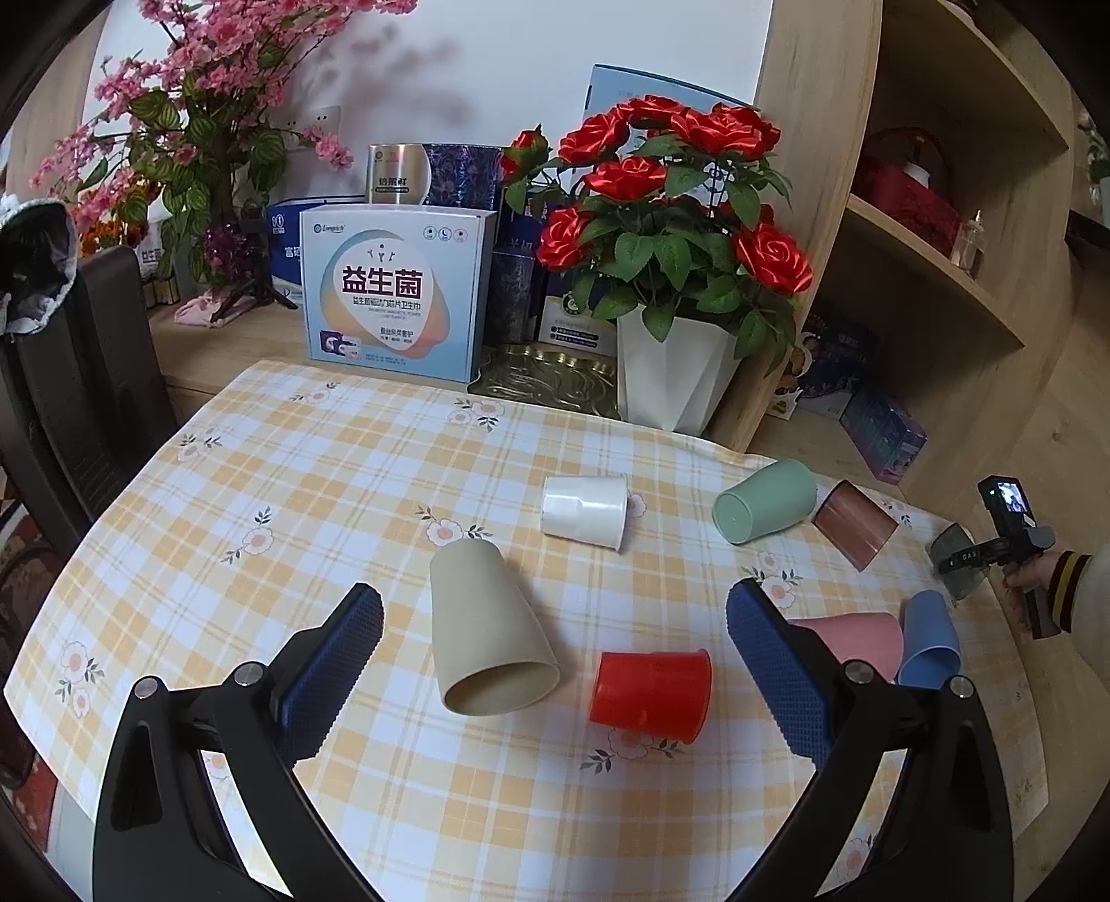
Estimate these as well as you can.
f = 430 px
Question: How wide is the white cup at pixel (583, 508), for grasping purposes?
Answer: It measures about 6.5cm.

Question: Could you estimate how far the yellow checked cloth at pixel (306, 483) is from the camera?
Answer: 35.3cm.

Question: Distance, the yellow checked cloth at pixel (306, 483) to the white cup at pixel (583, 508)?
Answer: Estimated: 25.6cm.

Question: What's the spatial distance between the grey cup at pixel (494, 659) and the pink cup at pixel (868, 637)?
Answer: Just about 27.8cm.

